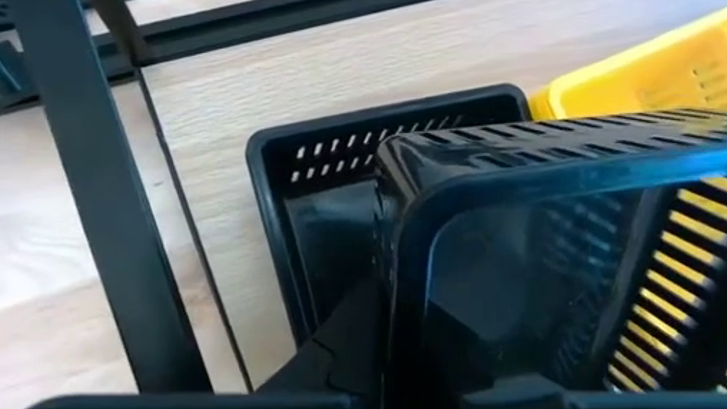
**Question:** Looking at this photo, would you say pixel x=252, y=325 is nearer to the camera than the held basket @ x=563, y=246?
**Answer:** No.

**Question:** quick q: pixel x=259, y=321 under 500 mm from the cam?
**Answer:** Yes.

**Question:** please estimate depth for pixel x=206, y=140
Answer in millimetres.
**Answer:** Somewhere near 228 mm.

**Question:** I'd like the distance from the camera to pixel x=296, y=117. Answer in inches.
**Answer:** Roughly 9.5 in from the viewpoint.

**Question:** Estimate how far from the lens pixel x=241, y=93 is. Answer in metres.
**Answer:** About 0.239 m from the camera.

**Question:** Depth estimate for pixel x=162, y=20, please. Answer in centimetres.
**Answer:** Estimated at 23.8 cm.

